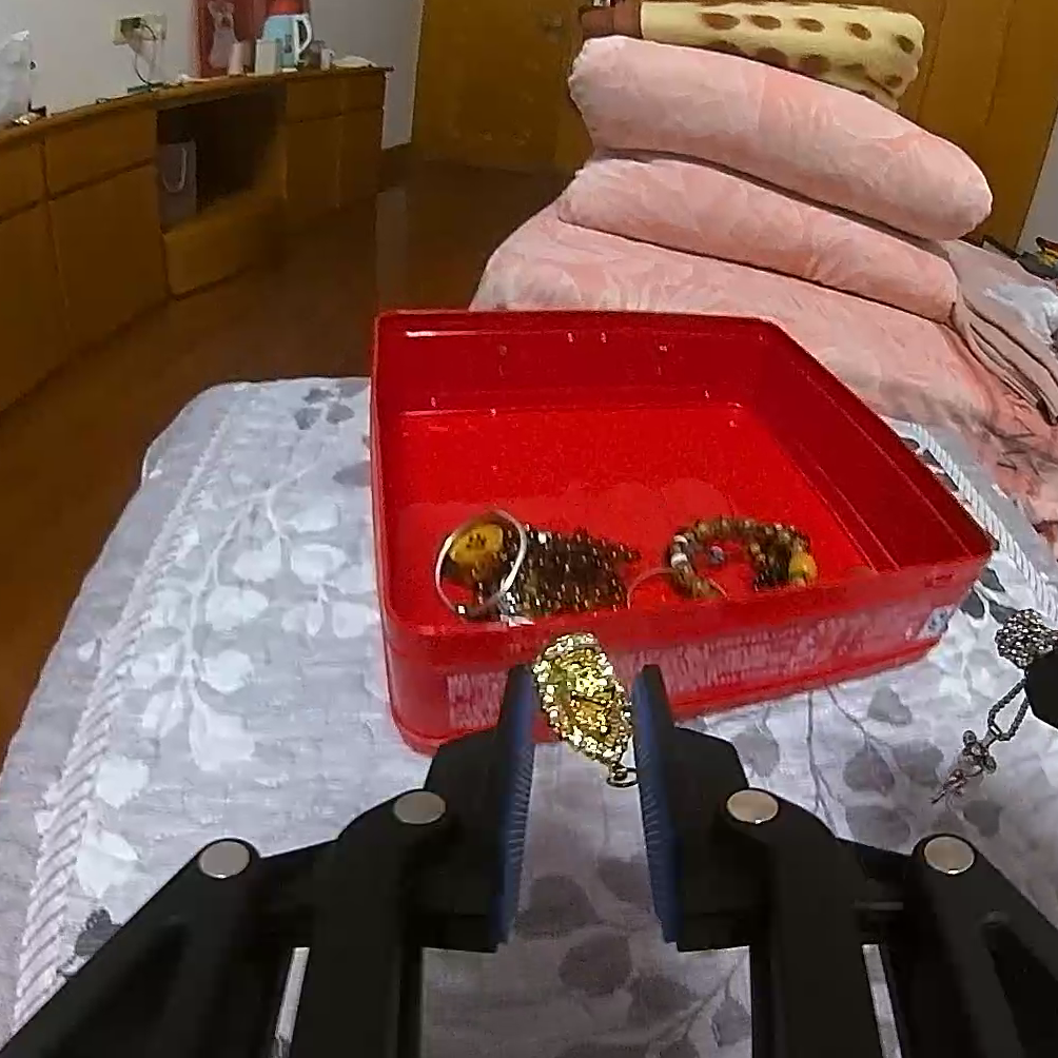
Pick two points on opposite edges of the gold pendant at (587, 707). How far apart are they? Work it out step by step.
True span: about 3.3 cm
Endpoints: (551, 643), (630, 784)
Span in the image = sqrt((630 - 551)^2 + (784 - 643)^2) = 162 px
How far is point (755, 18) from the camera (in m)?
0.714
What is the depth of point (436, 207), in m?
2.503
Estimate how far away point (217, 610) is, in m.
0.239
